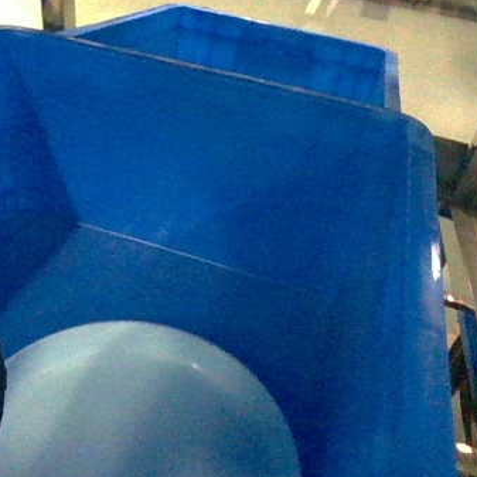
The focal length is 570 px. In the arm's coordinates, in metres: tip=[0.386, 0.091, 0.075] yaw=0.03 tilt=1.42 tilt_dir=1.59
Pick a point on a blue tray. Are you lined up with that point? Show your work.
Blue tray: at (215, 292)
Spot straight below the gripper: below the picture
Error right in the picture ~ 0.026 m
Error up in the picture ~ 0.263 m
Picture right, in the arm's axes = (cos(yaw), sin(yaw)) = (cos(0.03), sin(0.03)) = (1.000, 0.030)
Picture up, in the arm's axes = (-sin(yaw), cos(yaw)) = (-0.030, 1.000)
Move = error right * picture right + error up * picture up = 0.026 * (1.000, 0.030) + 0.263 * (-0.030, 1.000) = (0.018, 0.264) m
Goal = tip + move = (0.386, 0.091) + (0.018, 0.264) = (0.404, 0.355) m
Length of the move = sqrt(0.018**2 + 0.264**2) = 0.265 m
Lined up (within 0.02 m)? 0.265 >= 0.02, so no
